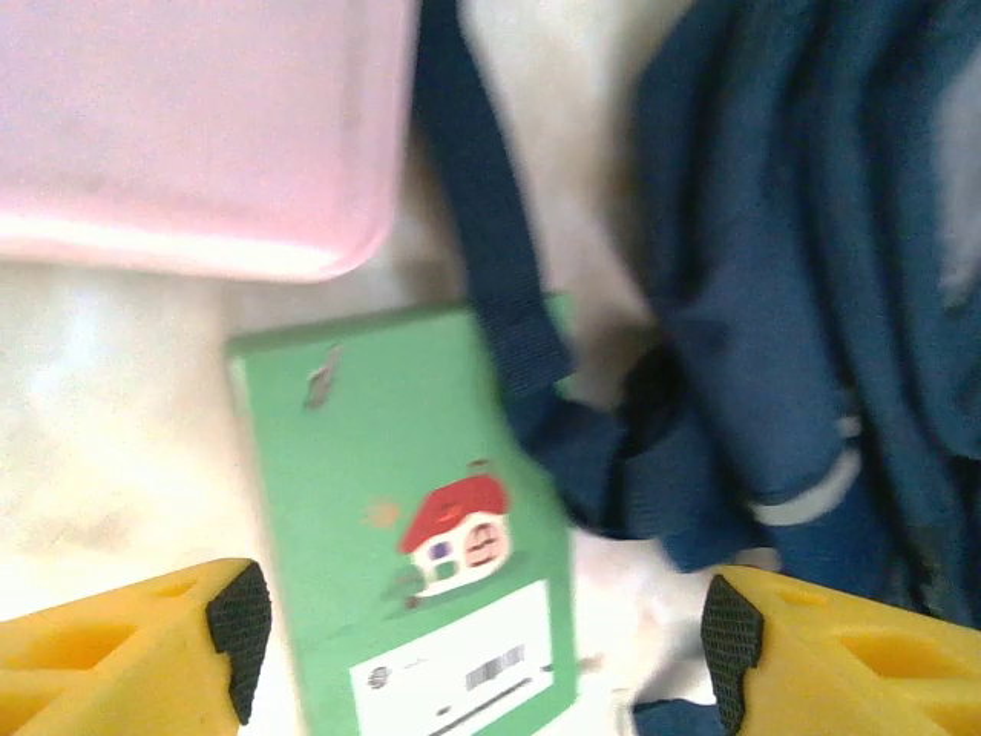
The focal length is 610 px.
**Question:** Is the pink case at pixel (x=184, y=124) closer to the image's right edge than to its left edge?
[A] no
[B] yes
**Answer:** [A] no

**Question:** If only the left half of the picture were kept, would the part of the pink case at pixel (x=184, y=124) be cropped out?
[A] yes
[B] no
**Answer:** [B] no

